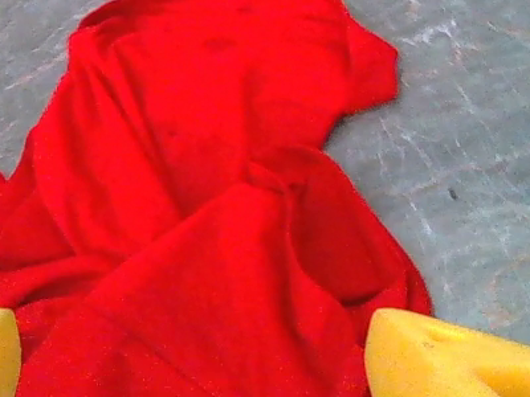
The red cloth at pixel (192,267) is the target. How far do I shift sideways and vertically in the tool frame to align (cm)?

0.1 cm to the right and 11.1 cm down

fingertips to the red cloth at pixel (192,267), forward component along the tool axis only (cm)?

15.1 cm

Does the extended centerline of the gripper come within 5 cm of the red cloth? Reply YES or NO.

NO

